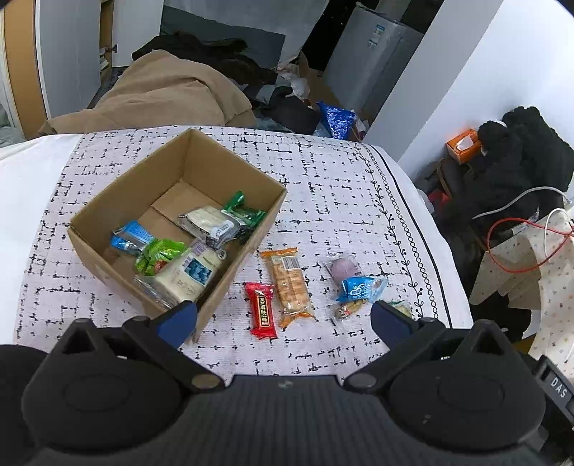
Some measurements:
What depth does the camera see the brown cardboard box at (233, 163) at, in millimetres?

Depth: 316 millimetres.

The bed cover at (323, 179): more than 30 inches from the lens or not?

No.

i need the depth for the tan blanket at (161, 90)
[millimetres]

About 573 millimetres.

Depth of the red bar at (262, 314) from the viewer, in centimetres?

Somewhere near 30.0 centimetres.

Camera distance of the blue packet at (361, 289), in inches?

Its depth is about 12.5 inches.

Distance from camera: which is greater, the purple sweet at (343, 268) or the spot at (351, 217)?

The spot at (351, 217) is more distant.

